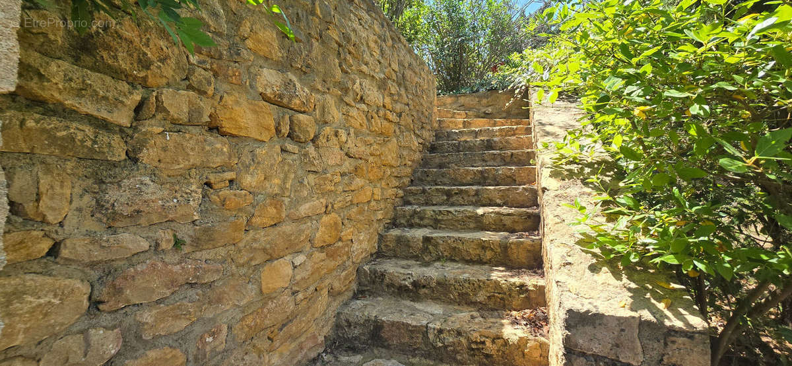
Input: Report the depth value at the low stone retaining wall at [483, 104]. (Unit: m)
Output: 5.03
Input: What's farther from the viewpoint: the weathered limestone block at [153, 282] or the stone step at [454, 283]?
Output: stone step
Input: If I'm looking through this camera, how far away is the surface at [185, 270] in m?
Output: 1.22
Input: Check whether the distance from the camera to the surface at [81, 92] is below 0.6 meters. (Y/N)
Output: N.
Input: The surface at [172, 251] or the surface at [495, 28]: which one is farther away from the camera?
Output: surface at [495, 28]
